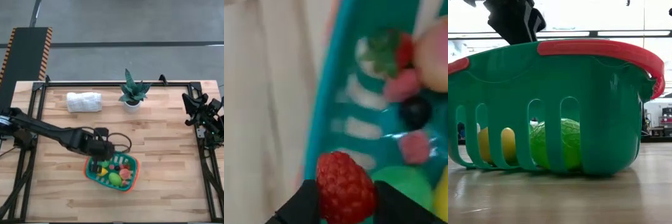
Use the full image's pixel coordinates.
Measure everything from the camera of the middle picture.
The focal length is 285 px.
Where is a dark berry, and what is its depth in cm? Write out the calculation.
Location: (414, 113)
Endpoints: (408, 98), (423, 127)
Apparent span = √((423 - 408)² + (127 - 98)²) = 33 px
True span ≈ 2.8 cm
Depth = focal length × true span / apparent span = 285 × 2.8 / 33 = 24.2 cm
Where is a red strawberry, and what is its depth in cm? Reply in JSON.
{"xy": [345, 186], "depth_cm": 9.8}
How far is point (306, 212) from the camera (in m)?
0.08
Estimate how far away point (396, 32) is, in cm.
23.2
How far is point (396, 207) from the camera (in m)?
0.08
